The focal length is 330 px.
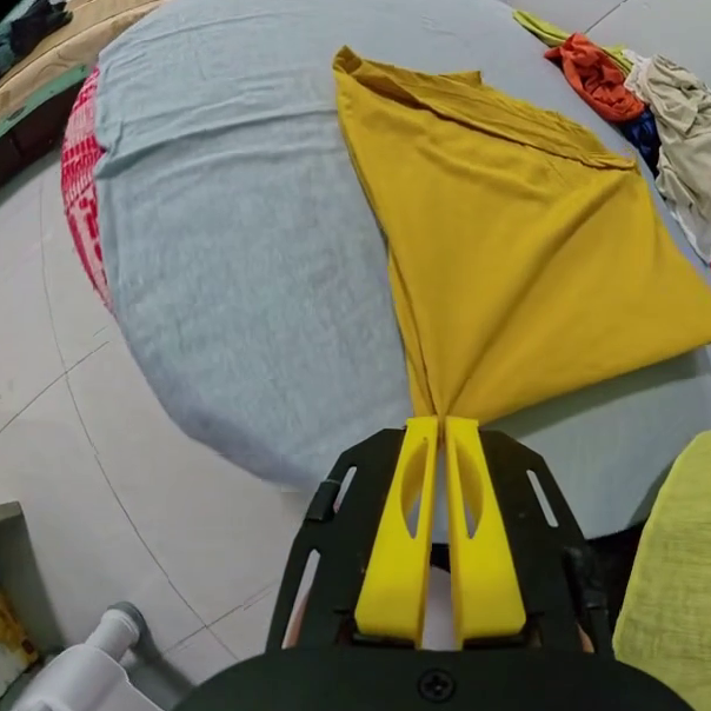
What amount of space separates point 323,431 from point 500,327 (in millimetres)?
172

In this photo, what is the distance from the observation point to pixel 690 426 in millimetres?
348

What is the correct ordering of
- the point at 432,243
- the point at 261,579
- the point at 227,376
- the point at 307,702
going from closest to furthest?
the point at 307,702
the point at 227,376
the point at 432,243
the point at 261,579

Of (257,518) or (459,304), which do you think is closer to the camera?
(459,304)

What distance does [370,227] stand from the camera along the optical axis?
287mm

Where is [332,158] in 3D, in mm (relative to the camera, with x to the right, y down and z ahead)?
(-31, -191, 303)

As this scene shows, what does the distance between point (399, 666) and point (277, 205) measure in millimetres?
304

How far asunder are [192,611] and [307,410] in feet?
3.64

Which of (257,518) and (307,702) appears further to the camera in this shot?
(257,518)

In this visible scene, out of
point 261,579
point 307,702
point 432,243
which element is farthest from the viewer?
point 261,579

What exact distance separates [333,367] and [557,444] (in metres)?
0.22

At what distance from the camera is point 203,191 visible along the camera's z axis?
0.26 m

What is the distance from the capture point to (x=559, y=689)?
27 millimetres

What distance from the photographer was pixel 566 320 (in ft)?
0.96

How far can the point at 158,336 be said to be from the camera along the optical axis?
0.22m

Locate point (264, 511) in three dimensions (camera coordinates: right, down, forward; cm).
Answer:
(-31.1, 47.4, 97.3)

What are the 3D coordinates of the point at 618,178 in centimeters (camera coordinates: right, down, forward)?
(42.8, -34.9, 42.9)

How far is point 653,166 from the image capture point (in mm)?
570

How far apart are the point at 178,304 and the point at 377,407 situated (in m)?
0.17

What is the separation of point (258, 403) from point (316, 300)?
8.7cm

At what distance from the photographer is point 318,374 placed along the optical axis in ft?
0.79

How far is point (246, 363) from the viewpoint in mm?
232

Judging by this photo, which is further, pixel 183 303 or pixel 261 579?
pixel 261 579
